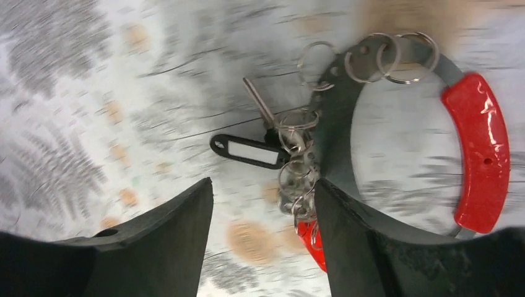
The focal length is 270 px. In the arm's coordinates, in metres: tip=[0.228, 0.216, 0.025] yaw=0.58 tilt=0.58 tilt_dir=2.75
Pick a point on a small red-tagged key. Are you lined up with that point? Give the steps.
Small red-tagged key: at (305, 227)
Where the gripper would land: (273, 171)
Gap right in the image ≈ 0.022 m
Gap up in the image ≈ -0.039 m
Image right, in the arm's axes = (cos(yaw), sin(yaw)) = (cos(0.58), sin(0.58)) = (0.836, 0.548)
Image up, in the arm's axes = (-sin(yaw), cos(yaw)) = (-0.548, 0.836)
Move = gap right × image right + gap up × image up = 0.022 × (0.836, 0.548) + (-0.039) × (-0.548, 0.836) = (0.040, -0.021) m
Target = tip + move = (0.228, 0.216) + (0.040, -0.021) = (0.268, 0.195) m
Distance to move = √(0.040² + (-0.021)²) = 0.045 m
Lined up (within 0.02 m)? 0.045 ≥ 0.02, so no
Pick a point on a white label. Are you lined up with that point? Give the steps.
White label: at (243, 151)
Where the gripper would land: (273, 171)
Gap right in the image ≈ -0.017 m
Gap up in the image ≈ 0.012 m
Image right, in the arm's axes = (cos(yaw), sin(yaw)) = (cos(0.58), sin(0.58)) = (0.836, 0.548)
Image up, in the arm's axes = (-sin(yaw), cos(yaw)) = (-0.548, 0.836)
Move = gap right × image right + gap up × image up = -0.017 × (0.836, 0.548) + 0.012 × (-0.548, 0.836) = (-0.021, 0.001) m
Target = tip + move = (0.228, 0.216) + (-0.021, 0.001) = (0.207, 0.217) m
Distance to move = √((-0.021)² + 0.001²) = 0.021 m
Lined up (within 0.02 m)? 0.021 ≥ 0.02, so no
